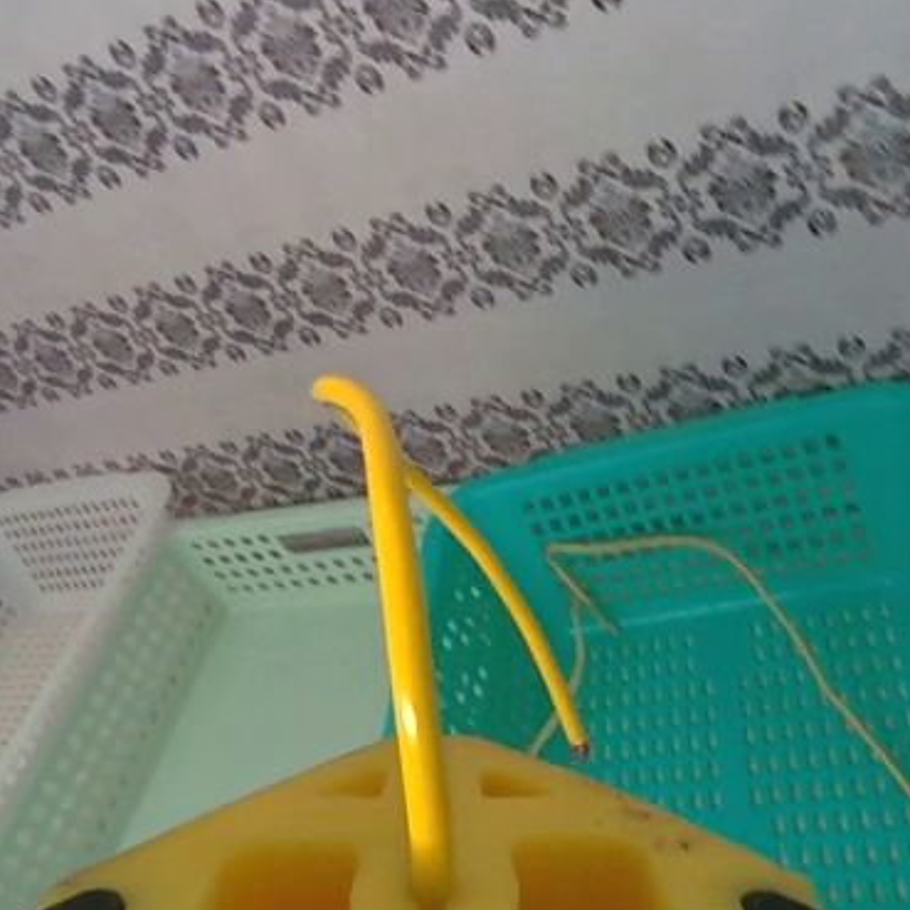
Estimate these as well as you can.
Measured left/right from the fingertips, the teal basket near 852,496 sits 0.208 m to the right.
The fingertips would draw level with the teal basket near 852,496 after a forward move of 0.343 m.
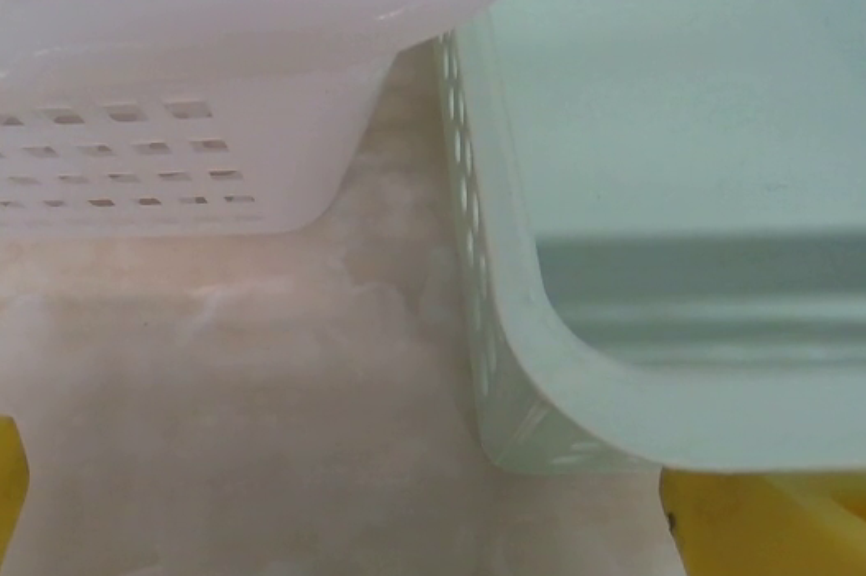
Measured left/right from the fingertips, the white basket near 102,25 sits 0.027 m to the left.
